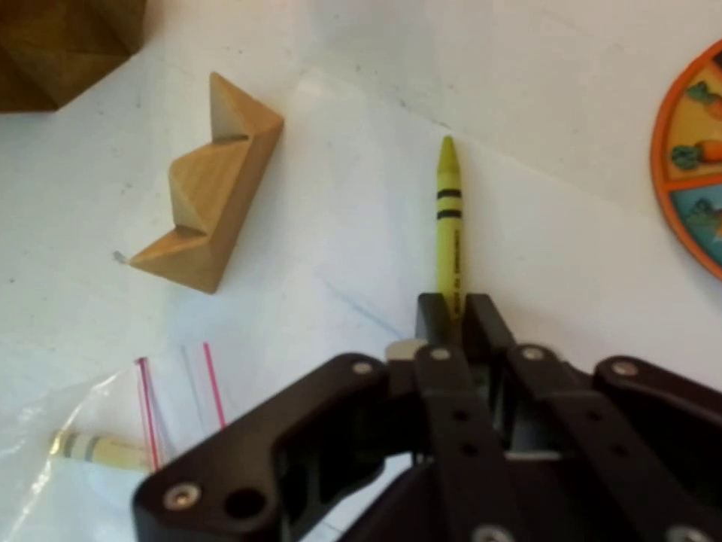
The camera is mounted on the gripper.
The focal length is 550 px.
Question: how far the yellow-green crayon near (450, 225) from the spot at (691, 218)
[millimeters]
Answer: about 77 mm

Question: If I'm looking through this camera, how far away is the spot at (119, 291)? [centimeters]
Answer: about 18.2 cm

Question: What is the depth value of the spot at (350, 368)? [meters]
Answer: about 0.118 m

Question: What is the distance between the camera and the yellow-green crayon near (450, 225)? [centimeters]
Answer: about 17.2 cm

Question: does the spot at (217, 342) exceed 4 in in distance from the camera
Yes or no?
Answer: yes

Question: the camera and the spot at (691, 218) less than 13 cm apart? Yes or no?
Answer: no

